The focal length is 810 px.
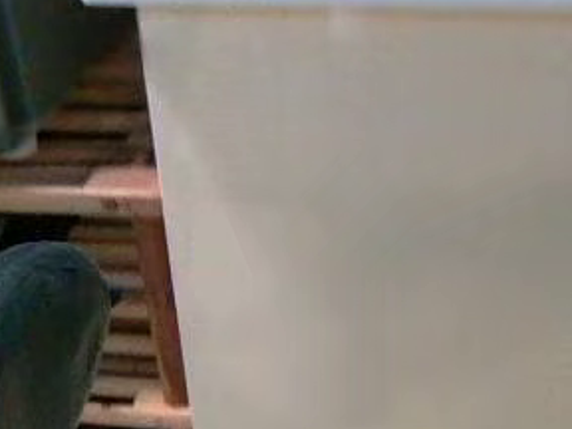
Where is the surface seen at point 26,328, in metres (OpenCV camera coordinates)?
(-0.025, 0.011, 0.079)

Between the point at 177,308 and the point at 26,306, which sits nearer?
the point at 26,306

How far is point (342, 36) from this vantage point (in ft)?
1.18

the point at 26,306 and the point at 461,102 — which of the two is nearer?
the point at 26,306

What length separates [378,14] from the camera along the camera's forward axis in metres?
0.35

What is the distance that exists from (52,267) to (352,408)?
0.42m

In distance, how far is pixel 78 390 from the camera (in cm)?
9.5

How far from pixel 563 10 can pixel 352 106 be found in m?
0.10

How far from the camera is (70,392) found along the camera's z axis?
9.1cm

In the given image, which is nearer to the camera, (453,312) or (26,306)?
(26,306)

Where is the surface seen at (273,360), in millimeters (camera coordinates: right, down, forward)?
(-7, 87, 480)

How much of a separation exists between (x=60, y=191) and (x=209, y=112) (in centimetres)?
12.5

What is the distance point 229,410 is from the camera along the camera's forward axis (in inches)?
20.22

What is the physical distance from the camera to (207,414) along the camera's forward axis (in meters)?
0.52

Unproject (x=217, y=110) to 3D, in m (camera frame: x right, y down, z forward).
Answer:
(-0.033, -0.050, 0.392)

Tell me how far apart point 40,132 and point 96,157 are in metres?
0.07

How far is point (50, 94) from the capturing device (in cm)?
51.3

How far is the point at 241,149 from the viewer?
402mm

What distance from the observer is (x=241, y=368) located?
0.49 meters

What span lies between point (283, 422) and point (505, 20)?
287 millimetres

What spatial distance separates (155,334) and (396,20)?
0.899 feet
